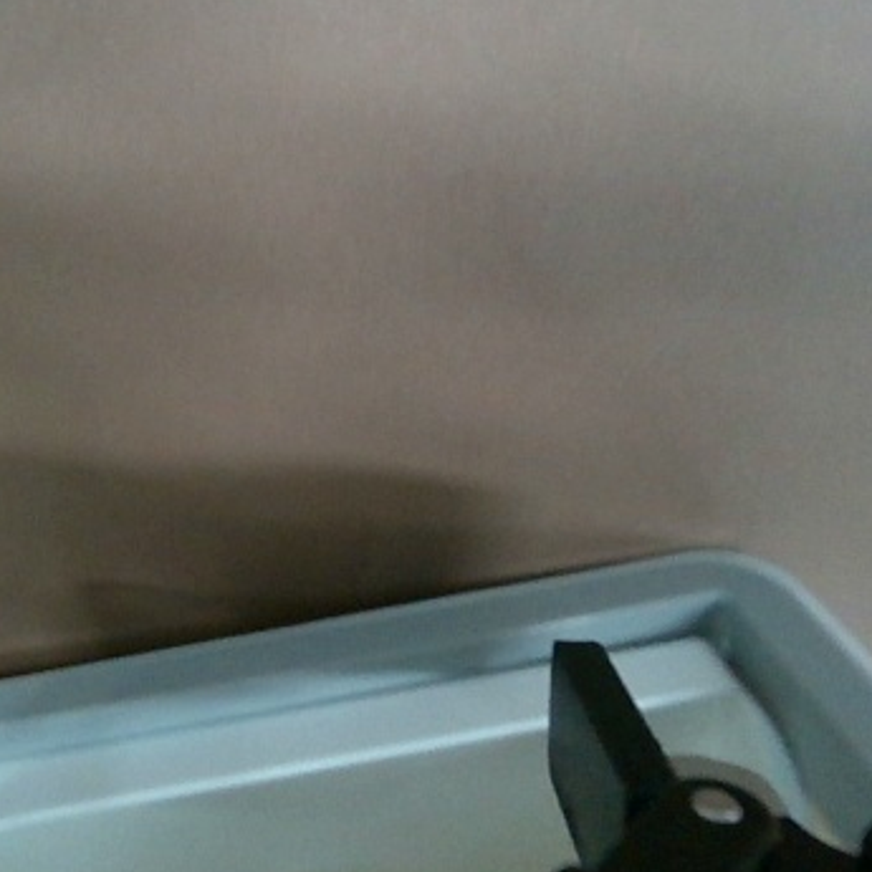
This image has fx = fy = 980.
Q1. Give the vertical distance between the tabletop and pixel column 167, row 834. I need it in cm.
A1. About 2.8 cm.

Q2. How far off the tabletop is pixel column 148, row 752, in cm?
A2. About 2.0 cm.

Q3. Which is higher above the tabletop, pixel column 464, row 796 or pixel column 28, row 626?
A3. Pixel column 464, row 796.

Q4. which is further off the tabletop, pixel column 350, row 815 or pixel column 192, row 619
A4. Pixel column 350, row 815.

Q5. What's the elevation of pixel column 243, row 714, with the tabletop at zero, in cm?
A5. About 1.7 cm.

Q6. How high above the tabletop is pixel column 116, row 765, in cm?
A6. About 2.2 cm.

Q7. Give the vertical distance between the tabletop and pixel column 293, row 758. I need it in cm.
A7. About 2.6 cm.

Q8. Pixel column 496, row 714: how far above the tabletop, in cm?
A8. About 2.4 cm.

